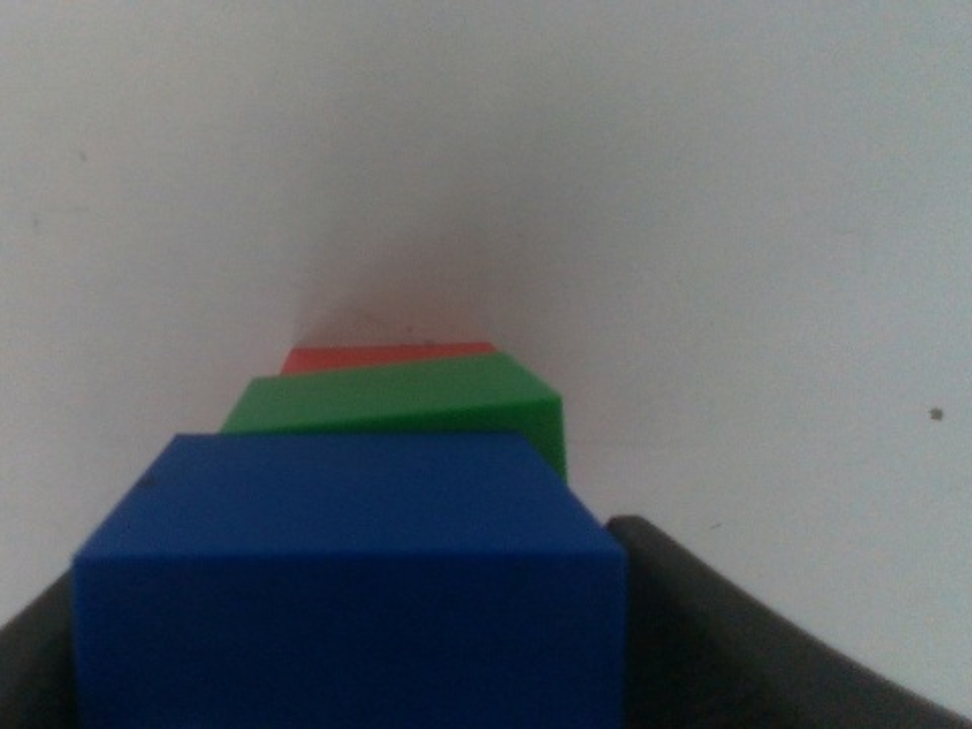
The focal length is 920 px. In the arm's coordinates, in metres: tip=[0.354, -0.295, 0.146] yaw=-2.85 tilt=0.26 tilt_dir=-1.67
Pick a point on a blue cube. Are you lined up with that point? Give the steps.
Blue cube: at (337, 580)
Going straight down, the gripper lands at: (387, 603)
Offset right in the picture ~ -0.009 m
Offset up in the picture ~ 0.013 m
Picture right, in the arm's axes = (cos(yaw), sin(yaw)) = (cos(-2.85), sin(-2.85)) = (-0.958, -0.287)
Picture up, in the arm's axes = (-sin(yaw), cos(yaw)) = (0.287, -0.958)
Move = offset right * picture right + offset up * picture up = -0.009 * (-0.958, -0.287) + 0.013 * (0.287, -0.958) = (0.012, -0.010) m
Target = tip + move = (0.354, -0.295) + (0.012, -0.010) = (0.366, -0.305) m
Distance to move = sqrt(0.012**2 + (-0.010)**2) = 0.016 m
Lined up (within 0.02 m)? 0.016 < 0.02, so yes
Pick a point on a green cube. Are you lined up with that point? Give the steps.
Green cube: at (462, 393)
Going straight down, the gripper lands at: (387, 603)
Offset right in the picture ~ 0.017 m
Offset up in the picture ~ 0.022 m
Picture right, in the arm's axes = (cos(yaw), sin(yaw)) = (cos(-2.85), sin(-2.85)) = (-0.958, -0.287)
Picture up, in the arm's axes = (-sin(yaw), cos(yaw)) = (0.287, -0.958)
Move = offset right * picture right + offset up * picture up = 0.017 * (-0.958, -0.287) + 0.022 * (0.287, -0.958) = (-0.010, -0.026) m
Target = tip + move = (0.354, -0.295) + (-0.010, -0.026) = (0.344, -0.321) m
Distance to move = sqrt((-0.010)**2 + (-0.026)**2) = 0.028 m
Lined up (within 0.02 m)? 0.028 >= 0.02, so no
